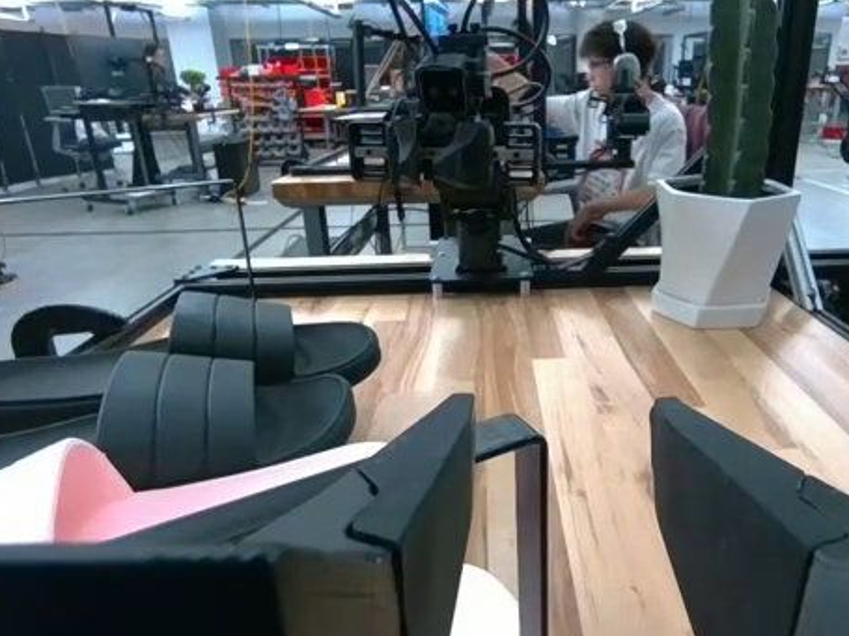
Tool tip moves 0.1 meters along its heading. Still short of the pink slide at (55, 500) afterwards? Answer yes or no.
no
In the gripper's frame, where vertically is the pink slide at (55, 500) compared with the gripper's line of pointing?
down by 0.079 meters
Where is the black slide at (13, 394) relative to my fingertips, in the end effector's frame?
left by 0.307 meters, down by 0.105 meters, forward by 0.219 meters
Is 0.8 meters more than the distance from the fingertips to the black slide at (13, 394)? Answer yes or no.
yes
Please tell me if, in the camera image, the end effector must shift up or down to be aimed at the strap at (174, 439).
down
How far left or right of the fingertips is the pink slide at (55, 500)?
left by 0.177 meters
